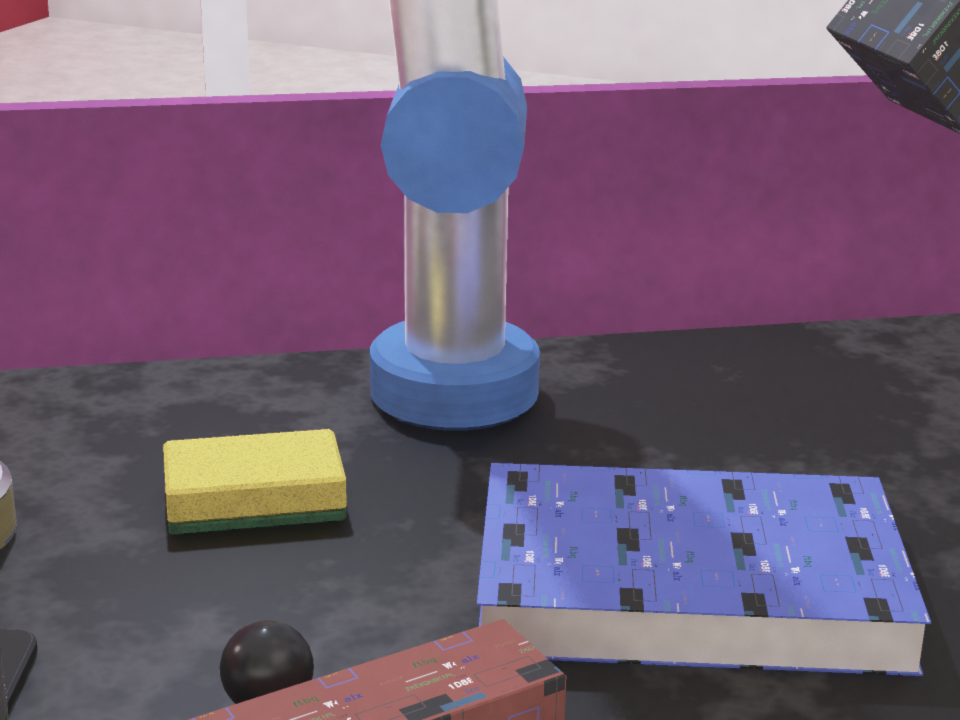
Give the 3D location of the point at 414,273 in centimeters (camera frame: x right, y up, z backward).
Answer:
(-3.8, 5.0, -94.8)

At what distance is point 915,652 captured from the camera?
0.733m

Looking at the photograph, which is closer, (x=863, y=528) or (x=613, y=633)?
(x=613, y=633)

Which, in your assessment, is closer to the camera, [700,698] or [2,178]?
[700,698]

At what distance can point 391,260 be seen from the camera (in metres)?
1.228

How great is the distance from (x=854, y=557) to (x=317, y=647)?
25.5 centimetres

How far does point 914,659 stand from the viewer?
73.5cm

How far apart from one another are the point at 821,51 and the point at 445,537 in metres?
3.491

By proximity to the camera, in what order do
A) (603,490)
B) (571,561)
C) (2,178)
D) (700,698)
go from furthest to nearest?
1. (2,178)
2. (603,490)
3. (571,561)
4. (700,698)

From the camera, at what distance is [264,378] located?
1019mm

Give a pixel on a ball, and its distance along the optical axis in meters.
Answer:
(264, 660), 0.682 meters

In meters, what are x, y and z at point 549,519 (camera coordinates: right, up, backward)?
(0.034, -0.078, -0.804)

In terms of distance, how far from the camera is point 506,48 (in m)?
4.432

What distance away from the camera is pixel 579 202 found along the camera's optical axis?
1237 millimetres

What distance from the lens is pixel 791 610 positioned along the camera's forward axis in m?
0.732

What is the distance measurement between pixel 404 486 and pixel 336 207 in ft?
1.197

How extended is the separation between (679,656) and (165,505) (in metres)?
0.292

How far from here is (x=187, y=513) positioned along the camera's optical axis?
83.7cm
